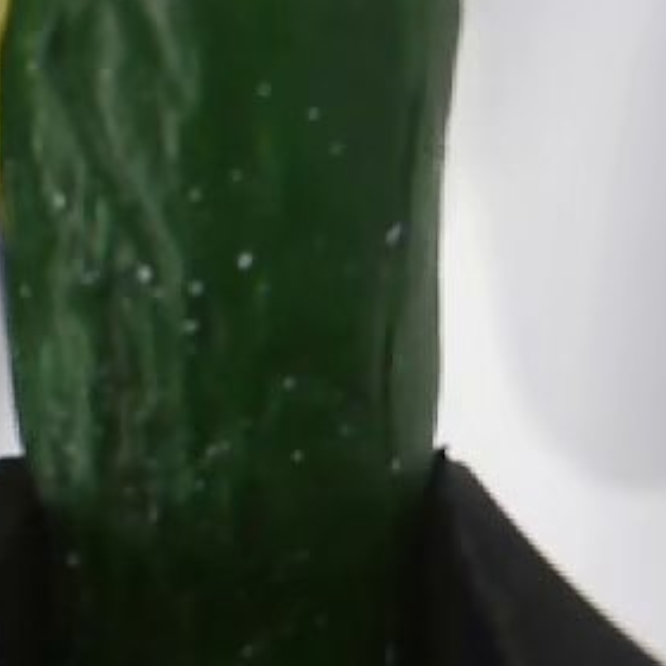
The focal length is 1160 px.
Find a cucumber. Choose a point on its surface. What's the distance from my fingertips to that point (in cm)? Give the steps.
Where the fingertips would meet: at (227, 537), depth ≈ 12.1 cm
Cucumber: at (224, 72), depth ≈ 9.0 cm
Forward = object depth − fingertip depth = 9.0 − 12.1 = -3.1 cm
Right of the fingertips ≈ 0.0 cm
Down from the fingertips ≈ -4.2 cm
Total distance = √(forward² + right² + down²) = √((-3.1)² + 0.0² + (-4.2)²) = 5.2 cm
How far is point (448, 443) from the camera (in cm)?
19.7
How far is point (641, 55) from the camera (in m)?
0.177
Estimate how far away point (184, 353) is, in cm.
9.3
